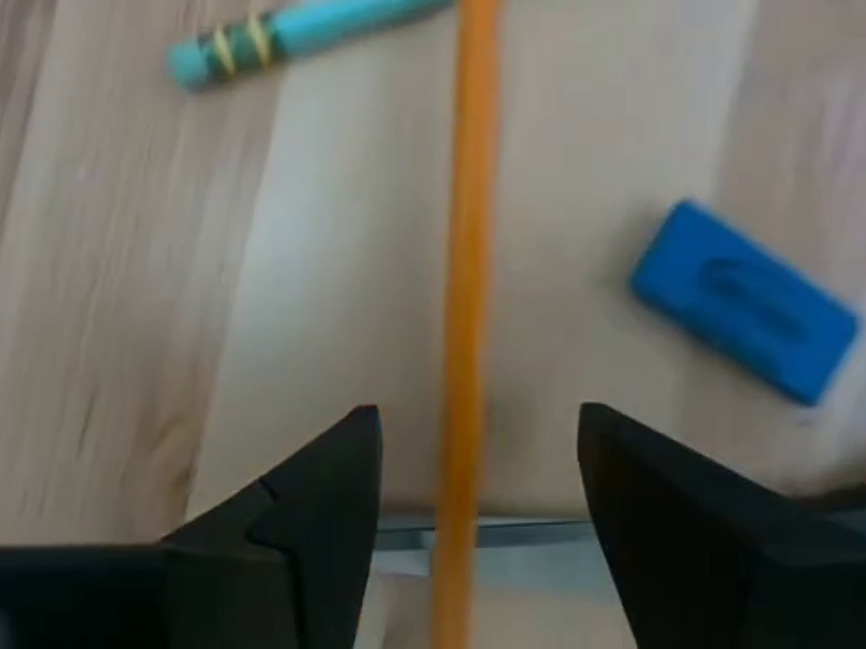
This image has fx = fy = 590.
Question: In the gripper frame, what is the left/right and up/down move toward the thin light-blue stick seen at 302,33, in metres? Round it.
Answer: The gripper should go 0.03 metres to the left and 0.07 metres up.

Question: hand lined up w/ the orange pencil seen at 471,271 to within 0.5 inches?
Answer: no

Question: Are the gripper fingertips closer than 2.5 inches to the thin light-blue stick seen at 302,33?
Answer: no

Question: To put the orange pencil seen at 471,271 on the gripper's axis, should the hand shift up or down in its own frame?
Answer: In the tool frame, the vertical direction toward the orange pencil seen at 471,271 is up.

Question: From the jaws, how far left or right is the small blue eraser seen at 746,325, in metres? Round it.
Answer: 0.05 metres to the right, approximately.

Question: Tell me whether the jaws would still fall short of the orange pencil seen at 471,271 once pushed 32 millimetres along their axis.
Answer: no

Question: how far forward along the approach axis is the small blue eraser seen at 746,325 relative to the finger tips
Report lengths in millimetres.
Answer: The small blue eraser seen at 746,325: 13 millimetres.

